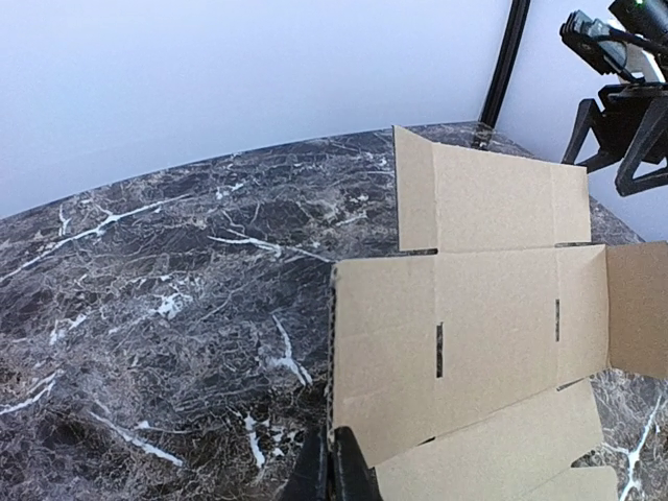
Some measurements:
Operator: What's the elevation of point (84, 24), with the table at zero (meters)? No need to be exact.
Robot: 0.22
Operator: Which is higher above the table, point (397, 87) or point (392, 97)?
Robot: point (397, 87)
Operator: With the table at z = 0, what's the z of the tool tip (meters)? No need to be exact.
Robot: 0.15
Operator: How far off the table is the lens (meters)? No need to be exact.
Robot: 0.25
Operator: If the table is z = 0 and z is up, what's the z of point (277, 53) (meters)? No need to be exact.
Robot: 0.14
